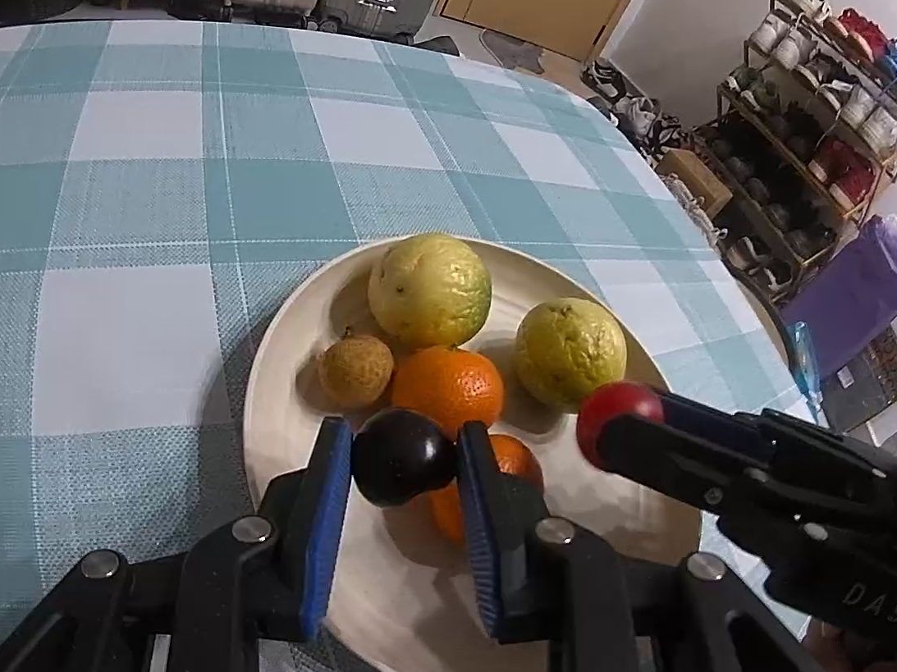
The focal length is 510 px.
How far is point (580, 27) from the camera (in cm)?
210.7
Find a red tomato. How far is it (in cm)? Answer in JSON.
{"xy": [620, 398], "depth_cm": 14.7}
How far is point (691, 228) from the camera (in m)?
0.419
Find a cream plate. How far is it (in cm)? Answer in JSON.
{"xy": [400, 598], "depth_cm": 14.9}
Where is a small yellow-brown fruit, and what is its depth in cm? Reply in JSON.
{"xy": [355, 368], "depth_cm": 17.1}
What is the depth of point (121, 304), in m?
0.183
